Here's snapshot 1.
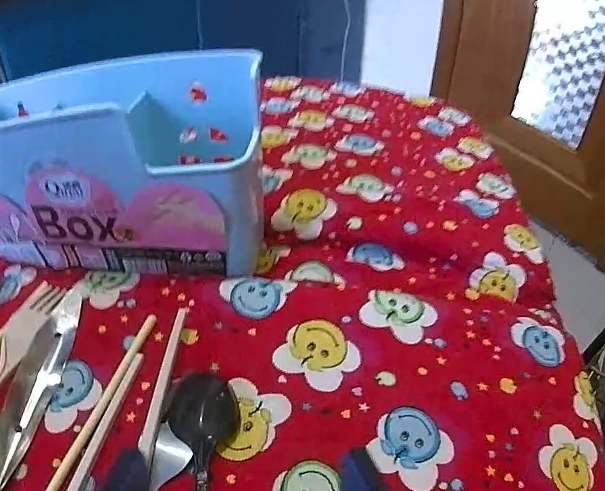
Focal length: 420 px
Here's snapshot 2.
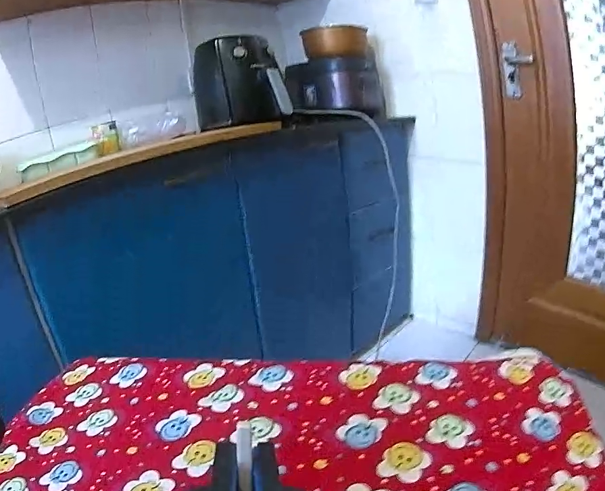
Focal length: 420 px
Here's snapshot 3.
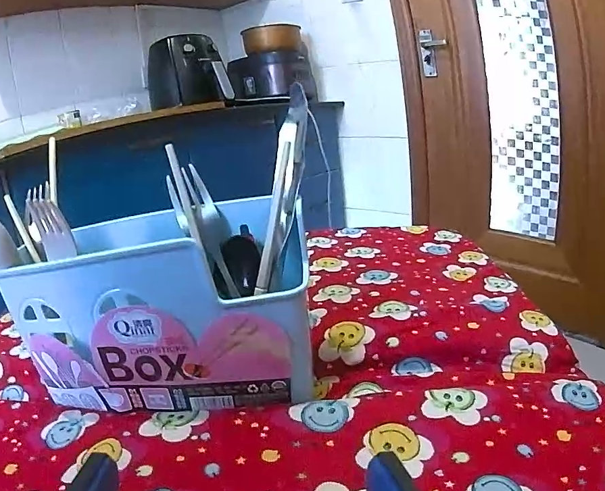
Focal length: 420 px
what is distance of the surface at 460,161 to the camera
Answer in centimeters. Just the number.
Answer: 140.1
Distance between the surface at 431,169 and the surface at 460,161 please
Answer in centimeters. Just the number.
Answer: 11.7
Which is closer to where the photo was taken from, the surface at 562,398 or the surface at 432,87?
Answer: surface at 562,398
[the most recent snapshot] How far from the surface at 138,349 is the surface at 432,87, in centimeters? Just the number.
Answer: 143.5
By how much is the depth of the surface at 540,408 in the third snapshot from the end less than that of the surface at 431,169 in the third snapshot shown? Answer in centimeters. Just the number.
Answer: 129.6
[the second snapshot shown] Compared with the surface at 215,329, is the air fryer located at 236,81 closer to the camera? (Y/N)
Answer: N
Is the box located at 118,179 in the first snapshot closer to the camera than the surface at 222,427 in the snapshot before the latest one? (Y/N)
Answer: Y
